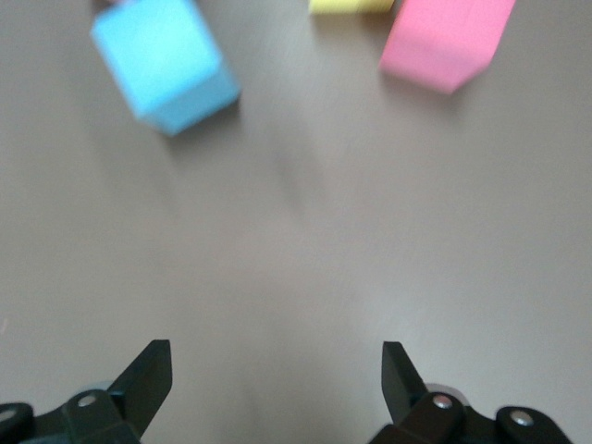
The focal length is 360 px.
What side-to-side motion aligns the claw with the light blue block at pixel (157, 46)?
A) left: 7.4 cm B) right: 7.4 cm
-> A) left: 7.4 cm
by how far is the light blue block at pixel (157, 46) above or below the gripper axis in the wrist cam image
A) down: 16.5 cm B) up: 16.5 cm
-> B) up: 16.5 cm
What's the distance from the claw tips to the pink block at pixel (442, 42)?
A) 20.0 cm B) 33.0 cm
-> A) 20.0 cm
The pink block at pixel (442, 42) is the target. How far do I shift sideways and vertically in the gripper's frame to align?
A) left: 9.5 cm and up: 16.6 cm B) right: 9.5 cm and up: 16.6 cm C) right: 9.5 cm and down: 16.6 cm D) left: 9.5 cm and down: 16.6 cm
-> B) right: 9.5 cm and up: 16.6 cm
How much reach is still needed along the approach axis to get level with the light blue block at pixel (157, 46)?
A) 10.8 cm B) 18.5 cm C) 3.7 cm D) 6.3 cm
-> D) 6.3 cm
